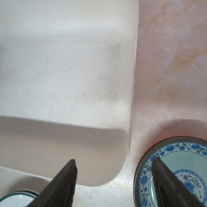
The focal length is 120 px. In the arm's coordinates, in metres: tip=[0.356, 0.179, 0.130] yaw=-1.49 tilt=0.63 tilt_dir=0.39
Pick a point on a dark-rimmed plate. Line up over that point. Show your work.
Dark-rimmed plate: at (184, 139)
Where the gripper would land: (127, 138)
Offset right in the picture ≈ 0.085 m
Offset up in the picture ≈ 0.005 m
Picture right, in the arm's axes = (cos(yaw), sin(yaw)) = (cos(-1.49), sin(-1.49)) = (0.081, -0.997)
Picture up, in the arm's axes = (-sin(yaw), cos(yaw)) = (0.997, 0.081)
Move = offset right × picture right + offset up × picture up = 0.085 × (0.081, -0.997) + 0.005 × (0.997, 0.081) = (0.012, -0.084) m
Target = tip + move = (0.356, 0.179) + (0.012, -0.084) = (0.368, 0.095) m
Length of the move = √(0.012² + (-0.084)²) = 0.085 m
Lined up already (within 0.02 m)? 0.085 ≥ 0.02, so no
